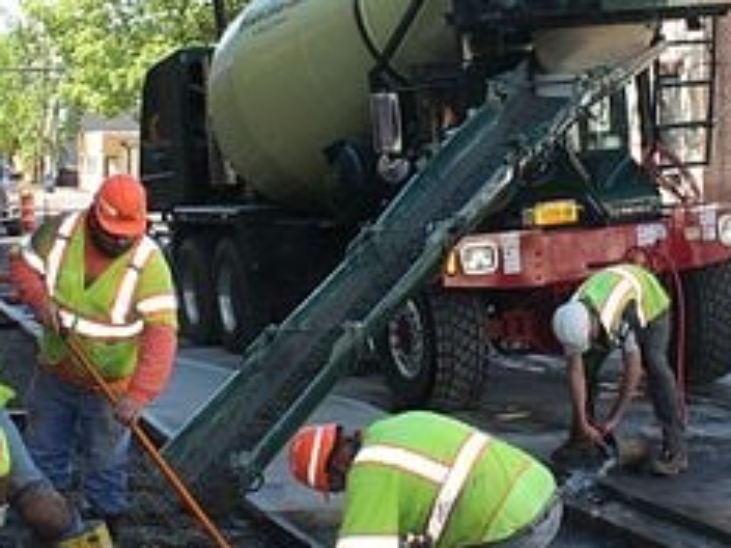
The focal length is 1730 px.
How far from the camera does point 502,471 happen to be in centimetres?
555

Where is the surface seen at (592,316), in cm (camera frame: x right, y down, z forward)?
(113, 21, 864)

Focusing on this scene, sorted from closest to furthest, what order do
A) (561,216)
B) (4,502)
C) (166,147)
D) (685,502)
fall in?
(4,502), (685,502), (561,216), (166,147)

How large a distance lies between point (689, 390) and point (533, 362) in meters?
2.03

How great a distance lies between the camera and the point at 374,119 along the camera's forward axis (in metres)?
11.8

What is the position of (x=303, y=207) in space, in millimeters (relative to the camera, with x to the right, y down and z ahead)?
(-519, -560, 14434)

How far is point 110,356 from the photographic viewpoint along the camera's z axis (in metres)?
7.23

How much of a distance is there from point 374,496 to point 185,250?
37.5ft

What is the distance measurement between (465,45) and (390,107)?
0.75m

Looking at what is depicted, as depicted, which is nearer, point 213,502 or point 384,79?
point 213,502

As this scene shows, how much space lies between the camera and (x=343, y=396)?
12448 mm

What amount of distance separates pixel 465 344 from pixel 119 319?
13.8ft

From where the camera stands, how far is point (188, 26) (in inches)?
1337

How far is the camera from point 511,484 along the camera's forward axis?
219 inches

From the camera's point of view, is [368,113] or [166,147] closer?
[368,113]

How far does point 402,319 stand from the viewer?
1150cm

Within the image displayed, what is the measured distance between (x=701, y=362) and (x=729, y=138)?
24.7 meters

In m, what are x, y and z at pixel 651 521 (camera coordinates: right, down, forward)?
(1.38, 1.19, 8.38)

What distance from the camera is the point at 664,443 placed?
935 cm

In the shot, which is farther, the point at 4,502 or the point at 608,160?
the point at 608,160

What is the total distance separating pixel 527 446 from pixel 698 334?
250 cm

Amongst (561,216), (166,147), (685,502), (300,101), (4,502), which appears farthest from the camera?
(166,147)

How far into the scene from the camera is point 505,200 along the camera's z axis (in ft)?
35.2
